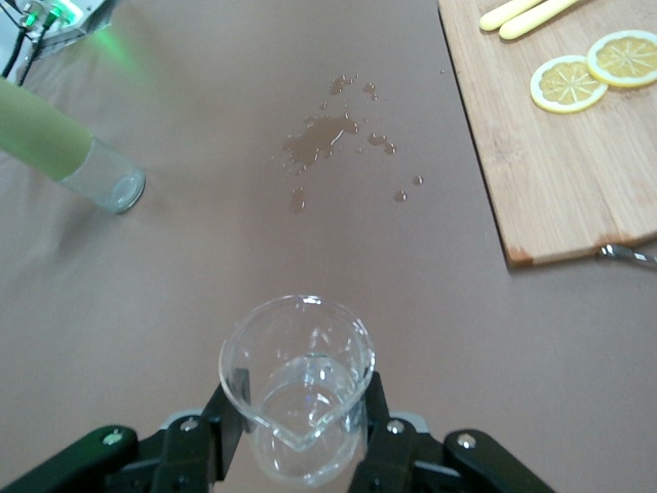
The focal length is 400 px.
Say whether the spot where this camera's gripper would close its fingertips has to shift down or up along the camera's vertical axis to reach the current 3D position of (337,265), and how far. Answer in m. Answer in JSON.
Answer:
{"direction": "up", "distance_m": 0.044}

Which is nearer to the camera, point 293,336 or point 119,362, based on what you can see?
point 293,336

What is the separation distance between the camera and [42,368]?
1.536ft

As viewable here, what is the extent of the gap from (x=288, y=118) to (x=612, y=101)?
0.321 meters

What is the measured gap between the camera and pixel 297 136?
18.05 inches

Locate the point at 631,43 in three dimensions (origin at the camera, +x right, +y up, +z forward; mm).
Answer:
(245, 167, 321)

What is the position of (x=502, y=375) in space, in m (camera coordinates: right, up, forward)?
(0.123, -0.091, 0.284)

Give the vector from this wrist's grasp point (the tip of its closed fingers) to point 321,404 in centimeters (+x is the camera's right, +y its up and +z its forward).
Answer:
(0.7, -0.9, 1.0)

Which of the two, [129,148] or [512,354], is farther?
[129,148]

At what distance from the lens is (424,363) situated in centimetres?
30.8

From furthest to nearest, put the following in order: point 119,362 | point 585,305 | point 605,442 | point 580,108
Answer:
point 119,362 → point 580,108 → point 585,305 → point 605,442

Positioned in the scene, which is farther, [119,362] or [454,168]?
[119,362]

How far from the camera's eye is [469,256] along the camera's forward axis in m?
0.327

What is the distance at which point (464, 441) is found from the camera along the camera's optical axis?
0.106 m

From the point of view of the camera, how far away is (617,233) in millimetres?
276

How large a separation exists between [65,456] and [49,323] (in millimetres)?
492

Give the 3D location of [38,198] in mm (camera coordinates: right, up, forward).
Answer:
(-463, 78, 622)

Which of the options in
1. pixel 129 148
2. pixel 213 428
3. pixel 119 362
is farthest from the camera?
pixel 129 148

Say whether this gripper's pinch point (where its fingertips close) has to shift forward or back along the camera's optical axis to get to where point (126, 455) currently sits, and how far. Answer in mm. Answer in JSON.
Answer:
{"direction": "back", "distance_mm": 61}

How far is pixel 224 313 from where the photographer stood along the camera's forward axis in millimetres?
398

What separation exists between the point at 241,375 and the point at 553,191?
0.889 ft

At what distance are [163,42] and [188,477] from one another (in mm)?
748

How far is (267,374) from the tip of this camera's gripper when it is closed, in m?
0.030

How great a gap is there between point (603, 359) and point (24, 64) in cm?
110.2

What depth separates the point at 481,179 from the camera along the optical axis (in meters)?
0.350

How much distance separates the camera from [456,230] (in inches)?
13.39

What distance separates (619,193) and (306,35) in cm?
41.9
